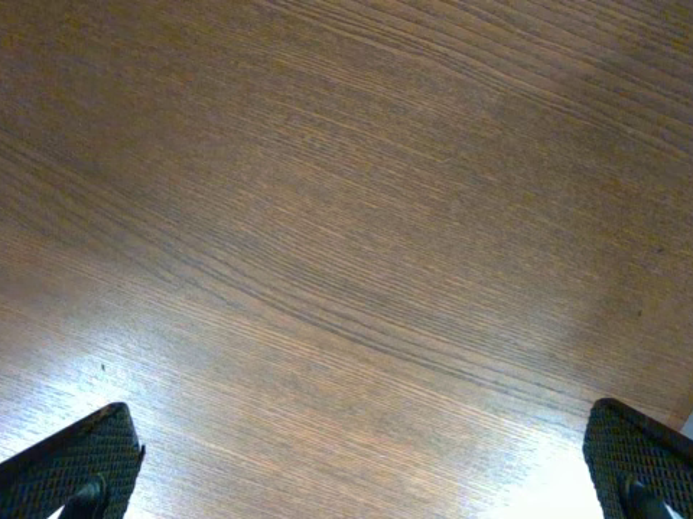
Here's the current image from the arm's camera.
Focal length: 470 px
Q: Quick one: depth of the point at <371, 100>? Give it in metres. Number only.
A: 0.252
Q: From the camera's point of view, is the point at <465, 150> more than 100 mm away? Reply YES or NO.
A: YES.
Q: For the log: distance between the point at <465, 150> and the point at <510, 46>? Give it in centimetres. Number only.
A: 5.7
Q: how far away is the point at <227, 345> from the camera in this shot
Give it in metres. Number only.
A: 0.295
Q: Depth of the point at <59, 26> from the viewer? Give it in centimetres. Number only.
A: 26.4
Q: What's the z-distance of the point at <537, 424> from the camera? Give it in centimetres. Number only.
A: 28.1
